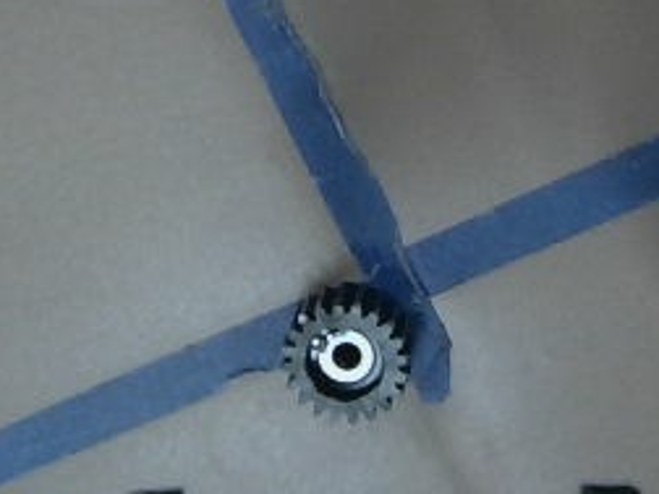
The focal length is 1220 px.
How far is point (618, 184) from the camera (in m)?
0.202
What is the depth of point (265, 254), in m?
0.214
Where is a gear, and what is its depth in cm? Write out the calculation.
Location: (346, 359)
Endpoints: (334, 412), (363, 285)
Apparent span = sqrt((363 - 334)^2 + (412 - 285)^2) = 130 px
Real span ≈ 2.3 cm
Depth = focal length * real span / apparent span = 1220 * 2.3 / 130 = 21.6 cm
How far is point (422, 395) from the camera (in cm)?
21.4
